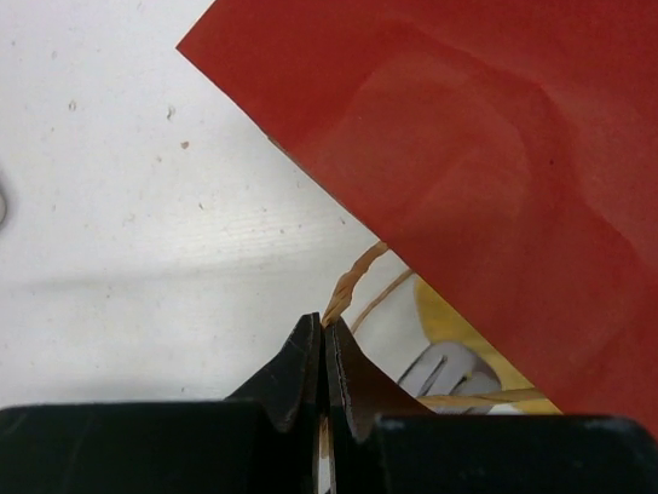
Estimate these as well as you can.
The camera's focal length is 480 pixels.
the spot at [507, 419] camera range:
3 cm
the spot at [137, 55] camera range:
36 cm
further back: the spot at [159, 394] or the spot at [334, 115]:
the spot at [159, 394]
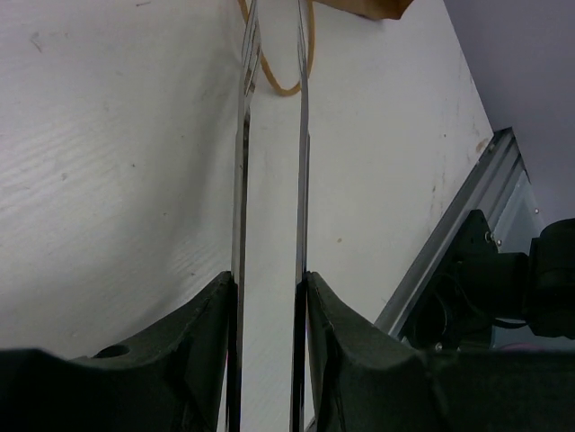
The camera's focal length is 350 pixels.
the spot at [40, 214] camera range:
15 cm
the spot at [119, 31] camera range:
18 cm
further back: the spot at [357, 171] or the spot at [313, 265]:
the spot at [357, 171]
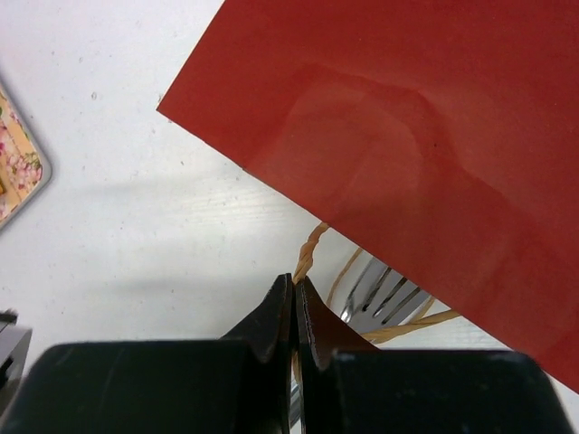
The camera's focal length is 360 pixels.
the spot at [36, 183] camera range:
43 cm
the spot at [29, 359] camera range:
45 cm
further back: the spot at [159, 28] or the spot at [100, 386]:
the spot at [159, 28]
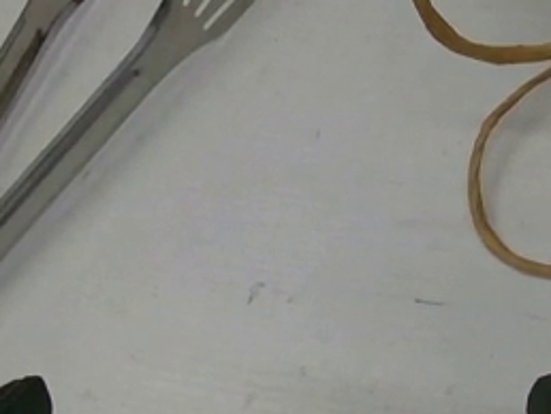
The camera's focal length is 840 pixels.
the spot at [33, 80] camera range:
39 cm
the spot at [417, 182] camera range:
29 cm
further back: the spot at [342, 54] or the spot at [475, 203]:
the spot at [342, 54]
